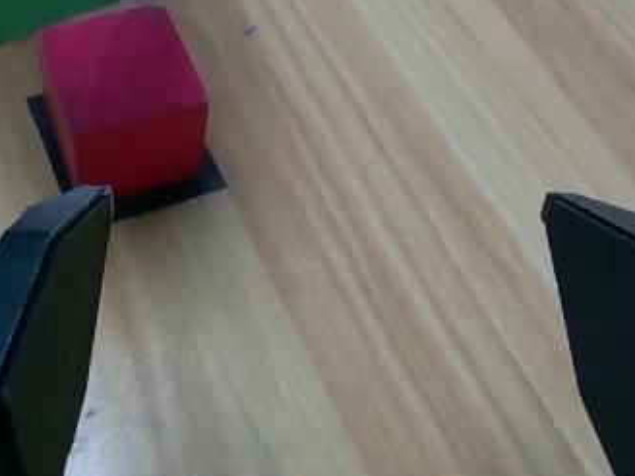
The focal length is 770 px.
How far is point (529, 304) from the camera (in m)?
0.238
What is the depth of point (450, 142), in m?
0.268
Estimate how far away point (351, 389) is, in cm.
21.6
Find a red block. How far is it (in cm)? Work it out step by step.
Location: (122, 84)
Endpoints: (53, 121), (199, 83)
Apparent size = sqrt((199 - 53)**2 + (121 - 83)**2) = 151 px
True size ~ 4.2 cm
Depth = focal length * true size / apparent size = 770 * 4.2 / 151 = 21.4 cm
